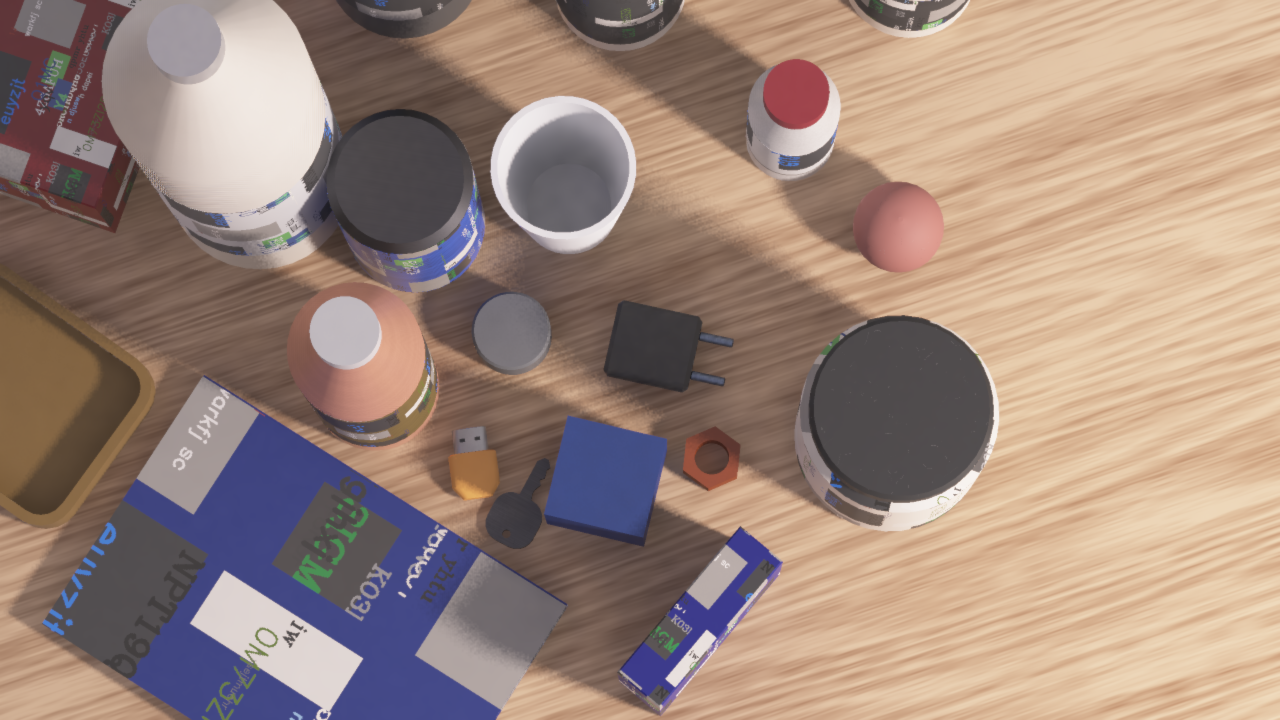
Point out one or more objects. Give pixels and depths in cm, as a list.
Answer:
- jar [895,422]: 185.5 cm
- book [294,586]: 195.0 cm

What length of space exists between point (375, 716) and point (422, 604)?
0.06 m

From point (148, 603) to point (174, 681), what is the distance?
0.127ft

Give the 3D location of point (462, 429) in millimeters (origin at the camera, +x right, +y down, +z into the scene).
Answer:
(-84, 33, 1962)

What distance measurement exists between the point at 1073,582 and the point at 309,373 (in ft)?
1.26

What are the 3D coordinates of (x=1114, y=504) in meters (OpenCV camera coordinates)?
(0.224, 0.068, 1.963)

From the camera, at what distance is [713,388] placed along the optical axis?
1972 millimetres

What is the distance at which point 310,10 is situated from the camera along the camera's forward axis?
78.69 inches

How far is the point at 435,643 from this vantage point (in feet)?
6.38

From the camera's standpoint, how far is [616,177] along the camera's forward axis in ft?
6.37

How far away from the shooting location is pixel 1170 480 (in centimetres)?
196.4

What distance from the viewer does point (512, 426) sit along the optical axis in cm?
197.1

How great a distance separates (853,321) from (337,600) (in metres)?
0.28

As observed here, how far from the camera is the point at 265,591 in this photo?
1950 millimetres

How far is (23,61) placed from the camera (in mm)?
1925

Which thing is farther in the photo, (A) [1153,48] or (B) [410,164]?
(A) [1153,48]

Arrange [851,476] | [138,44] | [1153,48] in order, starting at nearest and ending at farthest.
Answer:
[138,44] < [851,476] < [1153,48]

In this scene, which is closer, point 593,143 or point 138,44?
point 138,44
